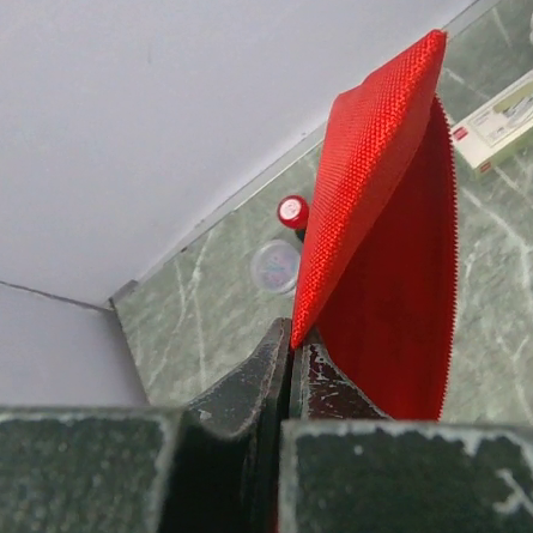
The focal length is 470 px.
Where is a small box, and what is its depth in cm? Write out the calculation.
Position in the image: (488, 137)
Endpoints: (493, 98), (525, 143)
Size in pixels = sqrt((525 - 493)^2 + (143 - 98)^2) = 55 px
Actual size: about 5.7 cm
Depth = focal length * actual size / size in pixels = 470 * 5.7 / 55 = 48.7 cm
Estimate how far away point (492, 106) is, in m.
0.484
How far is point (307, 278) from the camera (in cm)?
12.2
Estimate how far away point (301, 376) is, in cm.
9.9
